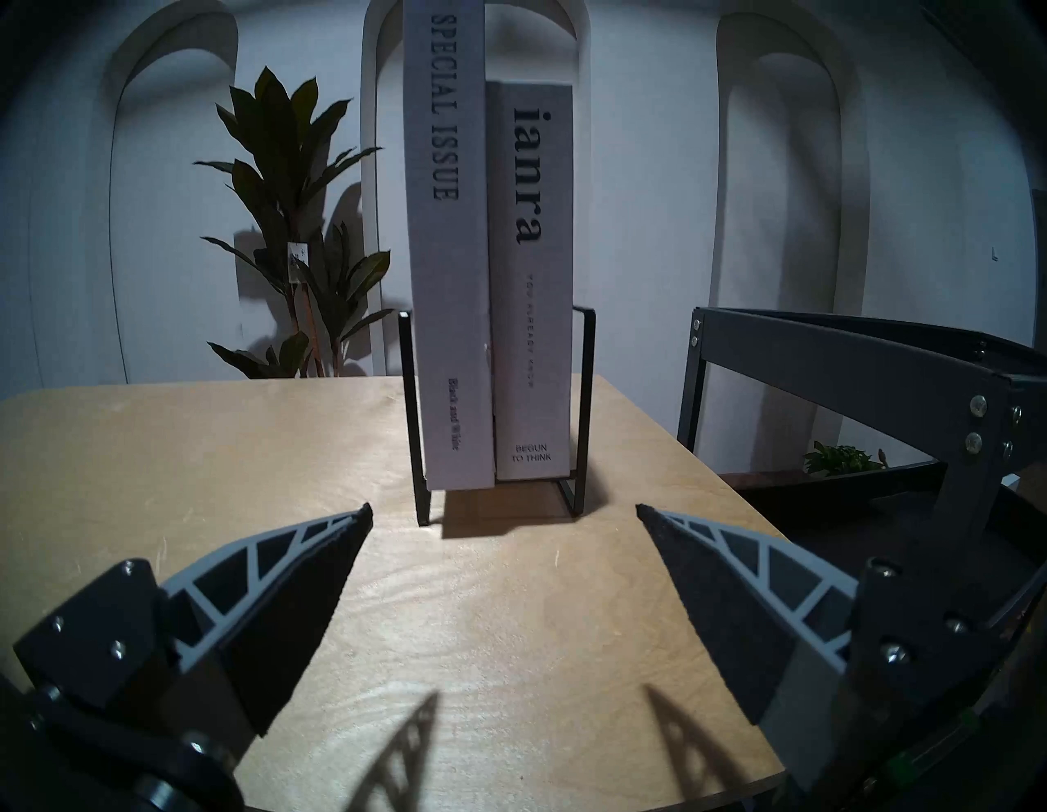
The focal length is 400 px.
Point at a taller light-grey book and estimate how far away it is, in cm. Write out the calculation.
Location: (445, 159)
Opposite edges: (410, 245), (487, 243)
Size in the image = √((487 − 410)² + (245 − 243)²) = 77 px
True size ≈ 3.9 cm
Distance from the camera = focal length × true size ÷ size in the image = 400 × 3.9 ÷ 77 = 20.3 cm
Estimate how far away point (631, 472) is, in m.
0.34
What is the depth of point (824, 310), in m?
1.73
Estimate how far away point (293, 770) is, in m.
0.11
